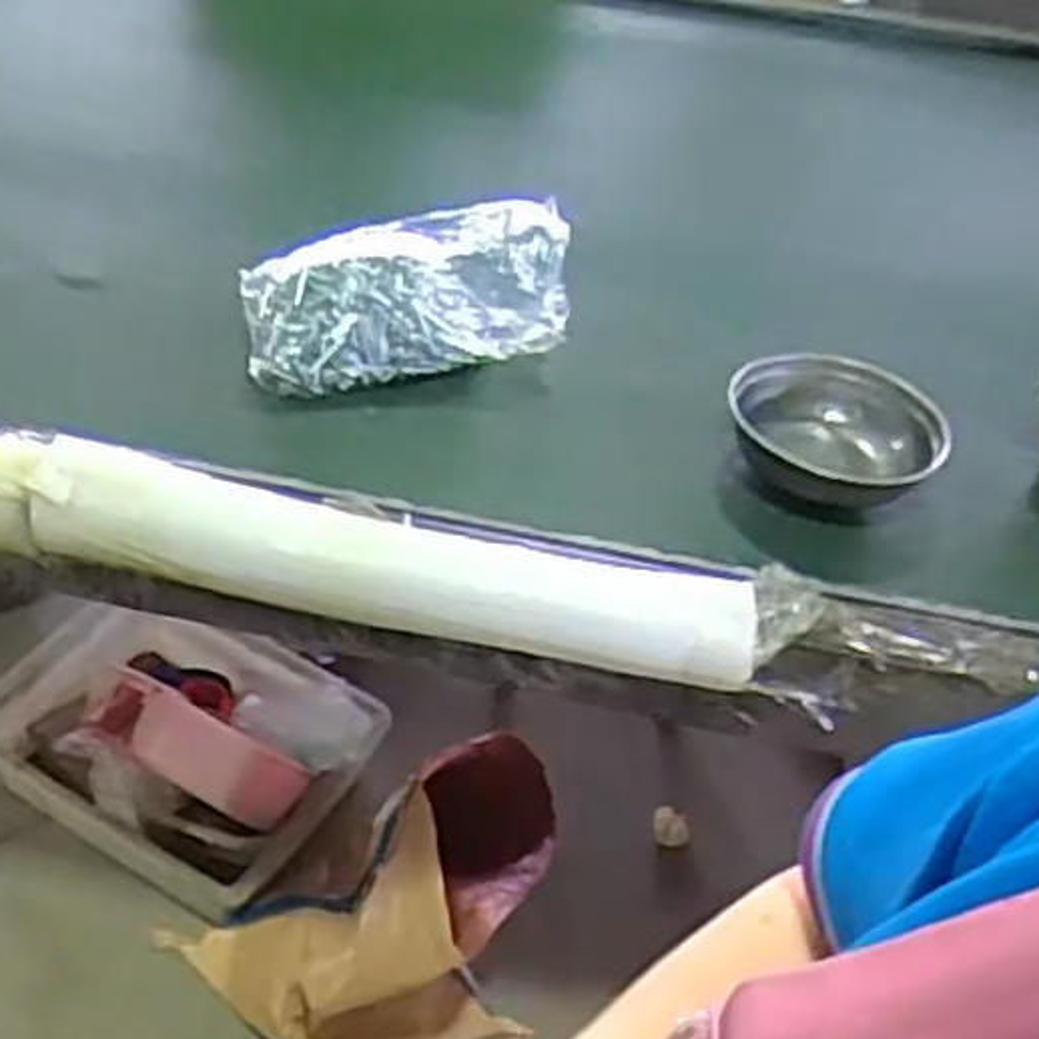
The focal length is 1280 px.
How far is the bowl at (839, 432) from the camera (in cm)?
93.9
